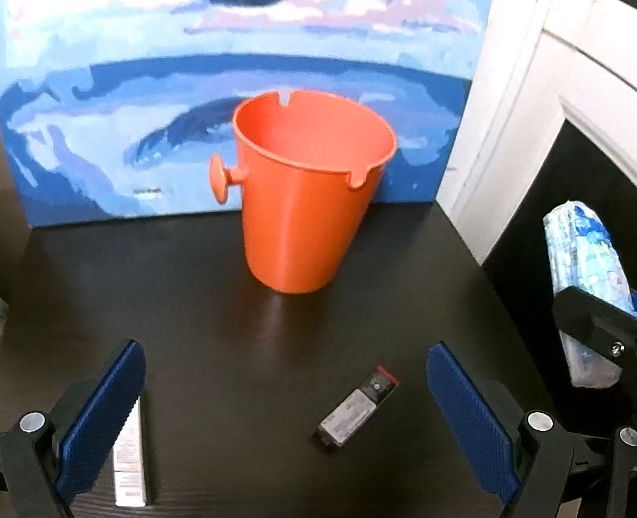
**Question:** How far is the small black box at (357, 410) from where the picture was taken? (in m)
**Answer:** From the lens, the small black box at (357, 410) is about 0.243 m away.

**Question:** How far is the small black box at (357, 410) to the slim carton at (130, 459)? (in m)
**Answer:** The vector from the small black box at (357, 410) to the slim carton at (130, 459) has a length of 0.159 m.

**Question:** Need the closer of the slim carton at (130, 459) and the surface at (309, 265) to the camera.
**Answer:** Looking at the slim carton at (130, 459) and the surface at (309, 265), the camera sits closer to the slim carton at (130, 459).

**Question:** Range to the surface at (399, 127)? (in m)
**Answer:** As far as I can tell, the surface at (399, 127) is 0.368 m from the camera.

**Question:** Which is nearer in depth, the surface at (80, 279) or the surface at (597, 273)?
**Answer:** Comparing how far the surface at (80, 279) and the surface at (597, 273) are from the camera, the nearer is the surface at (597, 273).

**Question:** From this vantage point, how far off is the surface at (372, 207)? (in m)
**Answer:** Seen from the camera, the surface at (372, 207) lies at a depth of 0.431 m.

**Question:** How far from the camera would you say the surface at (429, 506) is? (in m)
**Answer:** The surface at (429, 506) lies at roughly 0.217 m from the camera.

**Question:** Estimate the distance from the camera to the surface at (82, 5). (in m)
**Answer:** The distance between the lens and the surface at (82, 5) is 0.196 m.

